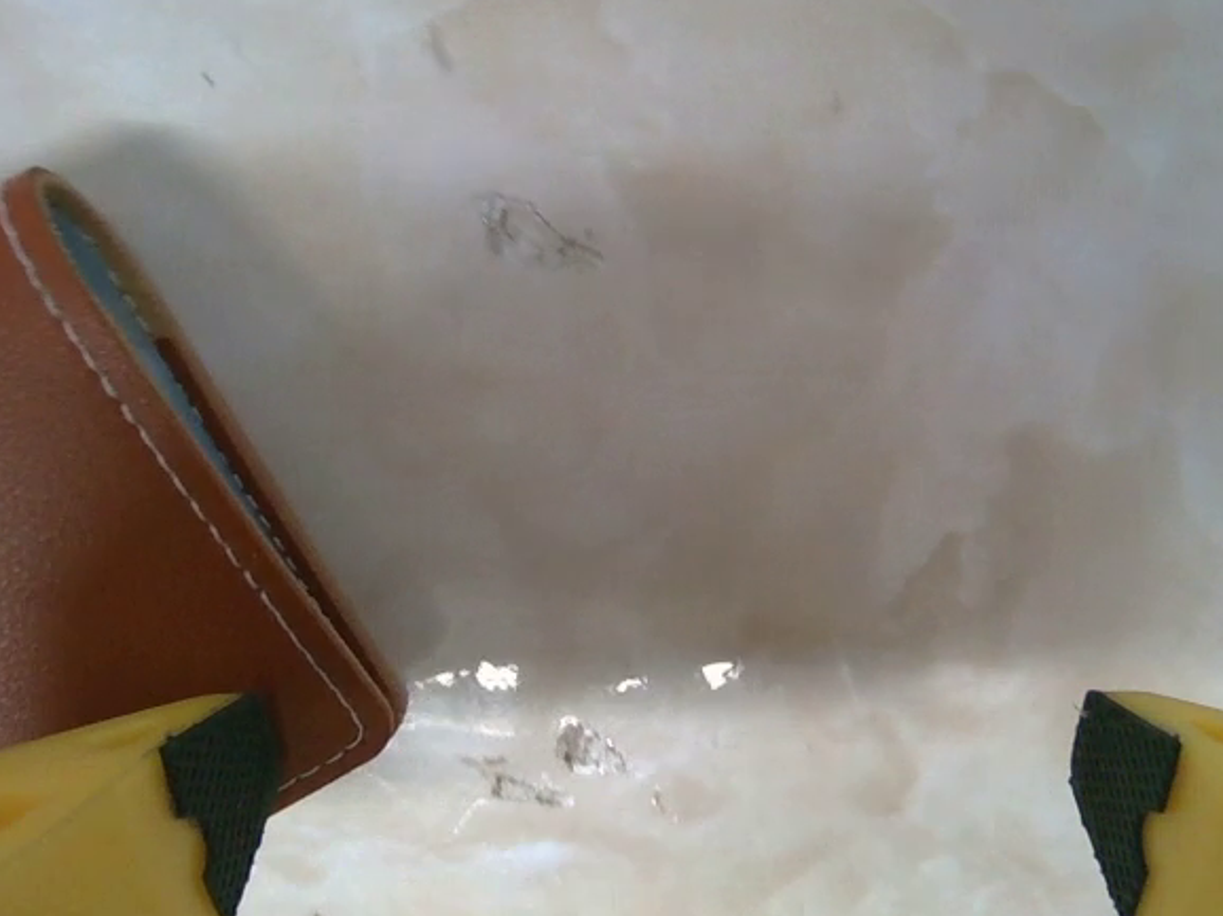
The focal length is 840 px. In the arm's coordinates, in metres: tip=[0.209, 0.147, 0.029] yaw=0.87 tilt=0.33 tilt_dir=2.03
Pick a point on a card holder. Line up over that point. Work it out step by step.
Card holder: pixel (119, 536)
Spot straight below the gripper: (651, 650)
Error right in the image: about -0.058 m
Error up in the image: about 0.025 m
Image right, in the arm's axes = (cos(yaw), sin(yaw)) = (cos(0.87), sin(0.87)) = (0.645, 0.764)
Image up, in the arm's axes = (-sin(yaw), cos(yaw)) = (-0.764, 0.645)
Move = error right * image right + error up * image up = -0.058 * (0.645, 0.764) + 0.025 * (-0.764, 0.645) = (-0.057, -0.028) m
Target = tip + move = (0.209, 0.147) + (-0.057, -0.028) = (0.152, 0.119) m
Distance to move = sqrt((-0.057)^2 + (-0.028)^2) = 0.064 m
Lined up before the move (within 0.02 m)? 0.064 >= 0.02, so no
